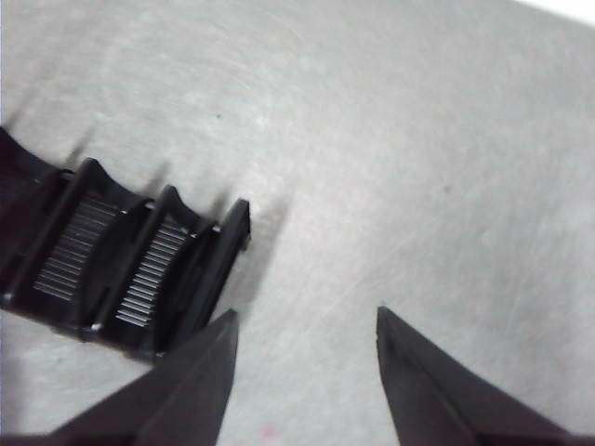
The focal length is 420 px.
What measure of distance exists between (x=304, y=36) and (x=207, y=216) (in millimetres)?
224

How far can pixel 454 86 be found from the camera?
0.44 metres

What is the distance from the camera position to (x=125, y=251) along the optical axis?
1.064 feet

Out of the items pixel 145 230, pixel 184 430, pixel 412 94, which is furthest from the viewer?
pixel 412 94

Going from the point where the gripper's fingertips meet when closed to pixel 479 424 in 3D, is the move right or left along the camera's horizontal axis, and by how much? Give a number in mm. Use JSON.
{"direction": "right", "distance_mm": 27}

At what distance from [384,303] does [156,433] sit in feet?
0.96

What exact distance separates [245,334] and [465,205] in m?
0.23

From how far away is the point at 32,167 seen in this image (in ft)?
1.05

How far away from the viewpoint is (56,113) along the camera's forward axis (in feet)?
1.23

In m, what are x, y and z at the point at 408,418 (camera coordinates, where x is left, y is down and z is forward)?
(-0.023, 0.043, 0.092)

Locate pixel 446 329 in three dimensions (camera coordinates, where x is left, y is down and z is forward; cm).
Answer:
(-11.6, 8.8, 34.4)

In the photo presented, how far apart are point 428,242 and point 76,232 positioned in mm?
282

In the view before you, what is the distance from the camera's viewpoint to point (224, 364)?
106 mm

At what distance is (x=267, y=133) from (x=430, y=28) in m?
0.23

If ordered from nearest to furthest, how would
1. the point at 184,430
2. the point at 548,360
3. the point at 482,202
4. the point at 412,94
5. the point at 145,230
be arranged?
the point at 184,430
the point at 145,230
the point at 548,360
the point at 482,202
the point at 412,94

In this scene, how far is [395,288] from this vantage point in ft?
1.16

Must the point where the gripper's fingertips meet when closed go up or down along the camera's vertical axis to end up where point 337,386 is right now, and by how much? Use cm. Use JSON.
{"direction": "down", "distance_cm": 9.6}

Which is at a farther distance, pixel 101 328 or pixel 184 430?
pixel 101 328

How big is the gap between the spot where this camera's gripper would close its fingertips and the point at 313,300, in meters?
0.22

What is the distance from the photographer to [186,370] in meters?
0.09

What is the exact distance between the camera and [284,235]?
35.9cm

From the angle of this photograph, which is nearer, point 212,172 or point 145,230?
point 145,230

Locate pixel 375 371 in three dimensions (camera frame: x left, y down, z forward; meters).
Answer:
(-0.055, 0.116, 0.327)

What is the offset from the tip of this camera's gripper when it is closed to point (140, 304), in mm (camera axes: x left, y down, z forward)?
(113, 27, 164)

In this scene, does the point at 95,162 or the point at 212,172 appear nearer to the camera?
the point at 95,162

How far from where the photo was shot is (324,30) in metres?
0.45

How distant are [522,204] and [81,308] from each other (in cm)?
38.1
